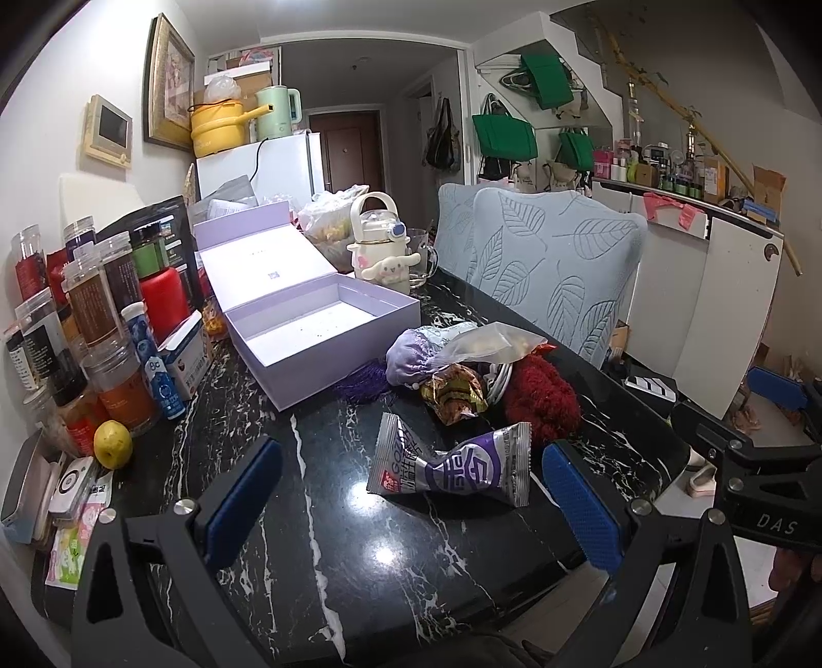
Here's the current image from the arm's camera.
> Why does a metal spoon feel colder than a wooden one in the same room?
Metal conducts heat away from your skin faster than wood does.
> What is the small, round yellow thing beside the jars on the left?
It looks like a yellow fruit, perhaps an apple or a pear.
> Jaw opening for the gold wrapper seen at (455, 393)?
About 48 millimetres.
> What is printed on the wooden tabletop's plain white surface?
The tabletop is black with white marbling.
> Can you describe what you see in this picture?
Gripper jaws with blue pads reach over a dark marbled table holding jars, an open box, a snack packet and other clutter, with pale covered chairs and a staircase beyond.
